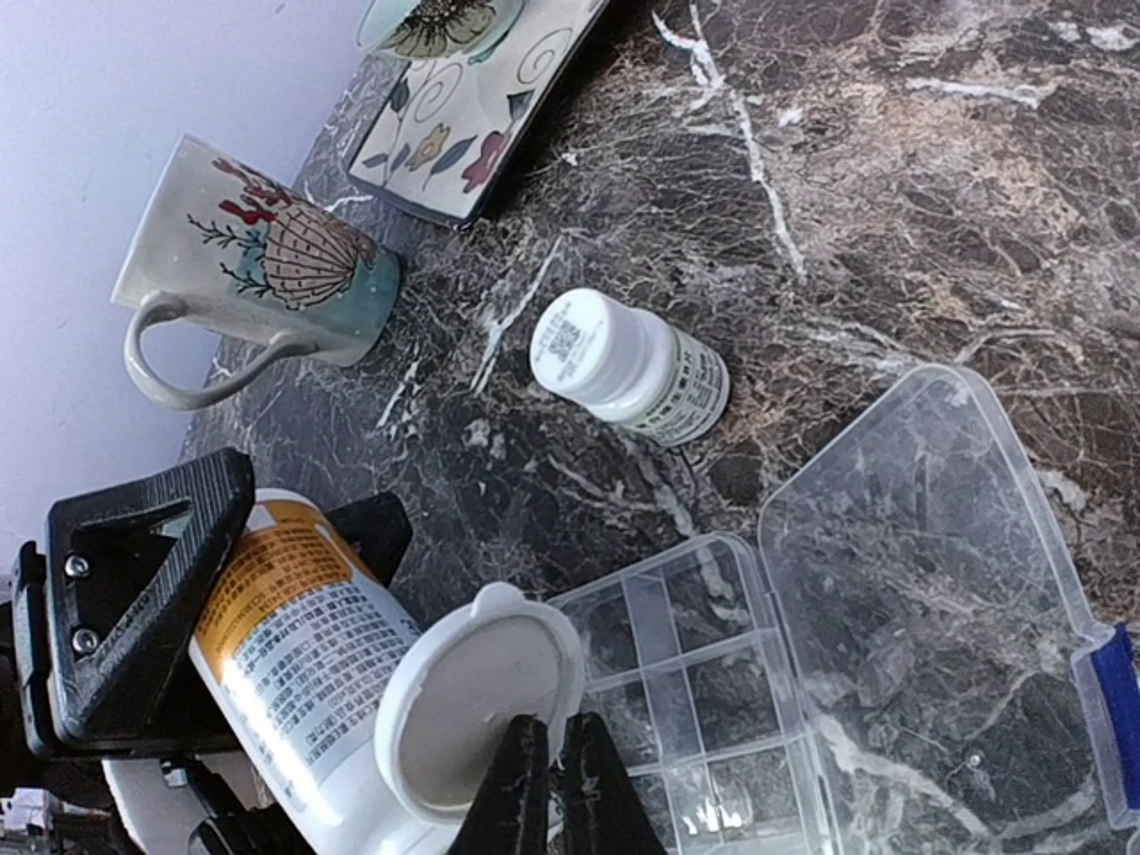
If the photo is flipped horizontally, on which side of the small white-capped bottle at x=602, y=355 would the white labelled pill bottle at x=298, y=645 appear: left or right? Right
If x runs from the photo's left edge rightward, is the shell-patterned mug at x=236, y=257's x minus the small white-capped bottle at x=602, y=355's x negative? Yes
If you wanted to hide one of these under the other, which would go underneath, the small white-capped bottle at x=602, y=355 or the shell-patterned mug? The small white-capped bottle
If you ran np.flipud on the photo, which side would the white labelled pill bottle at x=298, y=645 appear on, left or right? Left
A case fits the small white-capped bottle at x=602, y=355 snugly. Would there be room to spare if the shell-patterned mug were put in it instead? No
